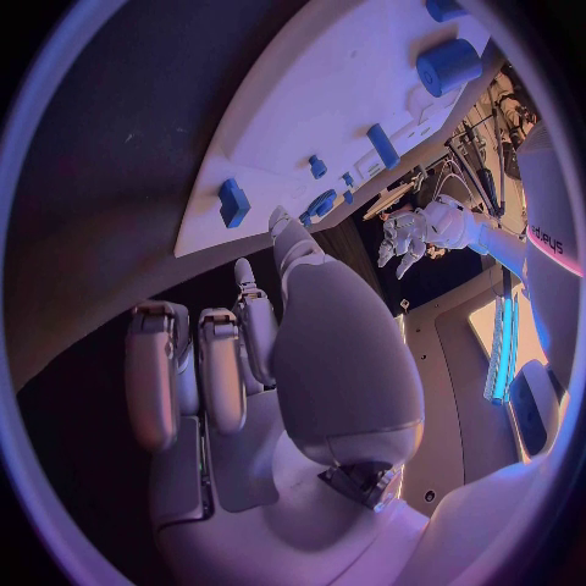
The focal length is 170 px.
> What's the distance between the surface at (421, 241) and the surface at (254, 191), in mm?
388
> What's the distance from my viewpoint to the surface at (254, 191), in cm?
15.0
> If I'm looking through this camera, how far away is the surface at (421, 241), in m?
0.311
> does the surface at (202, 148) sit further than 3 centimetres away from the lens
Yes.
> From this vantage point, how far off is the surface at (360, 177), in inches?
10.7
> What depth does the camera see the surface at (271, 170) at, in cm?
11.5
